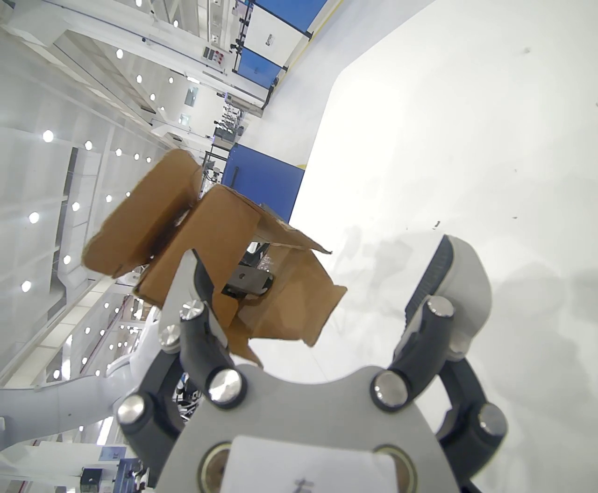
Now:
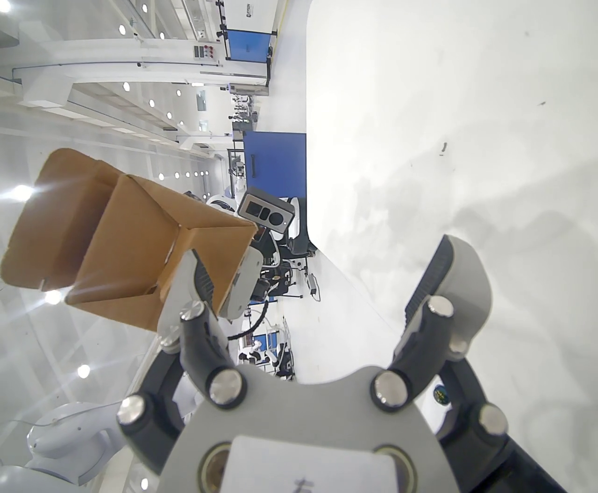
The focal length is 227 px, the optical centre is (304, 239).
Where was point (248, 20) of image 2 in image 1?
[265, 48]
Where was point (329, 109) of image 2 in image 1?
[334, 158]
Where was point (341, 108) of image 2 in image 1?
[348, 162]
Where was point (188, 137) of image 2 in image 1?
[165, 124]
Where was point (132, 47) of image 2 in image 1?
[144, 22]
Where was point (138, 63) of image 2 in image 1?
[143, 38]
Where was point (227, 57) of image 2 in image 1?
[234, 69]
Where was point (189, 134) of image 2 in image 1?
[167, 122]
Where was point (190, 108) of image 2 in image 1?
[177, 98]
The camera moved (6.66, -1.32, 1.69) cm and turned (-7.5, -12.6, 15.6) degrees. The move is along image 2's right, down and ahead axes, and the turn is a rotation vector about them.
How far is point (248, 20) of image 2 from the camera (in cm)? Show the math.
In image 1: (265, 48)
Lens distortion: too large to triangulate
Depth by eye ≈ 394.7 cm
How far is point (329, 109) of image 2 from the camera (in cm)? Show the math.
In image 1: (334, 158)
Lens distortion: small
Without the rotation = (334, 158) rotated by (7.5, 12.6, -15.6) degrees = (360, 105)
Shift in x = 360 - 329 = 31 px
Pixels from centre = 360 - 304 = 56 px
Depth = (focal length * move right - pixels from centre * move ahead) / shift = (227 * 6.66 - 56 * 1.69) / 31 = (1511.82 - 94.64) / 31 = 1417.18 / 31 = 45.7 cm
